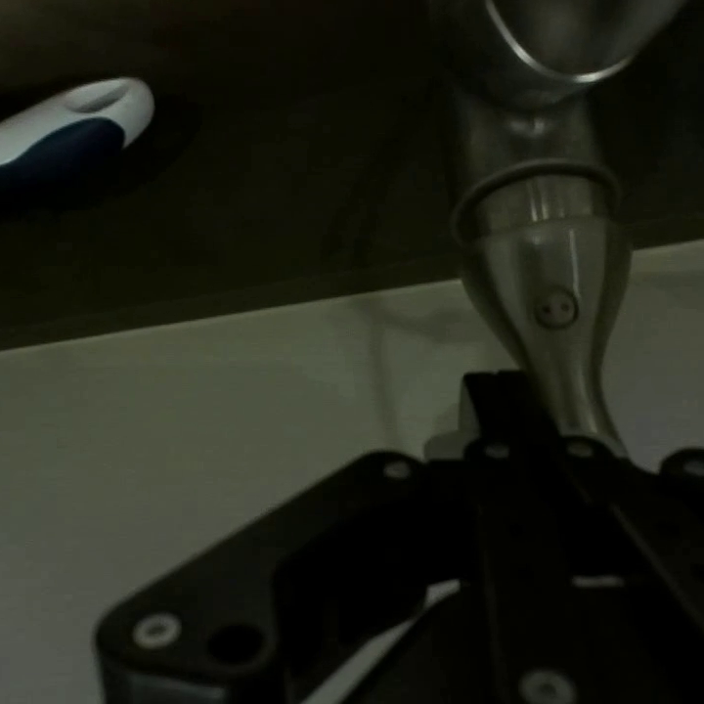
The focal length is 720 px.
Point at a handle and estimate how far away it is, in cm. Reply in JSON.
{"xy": [63, 135], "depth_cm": 29.9}
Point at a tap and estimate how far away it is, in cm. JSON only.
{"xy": [528, 50], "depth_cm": 12.9}
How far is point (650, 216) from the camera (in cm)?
30.8
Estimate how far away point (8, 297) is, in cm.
36.6
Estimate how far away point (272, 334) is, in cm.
33.6
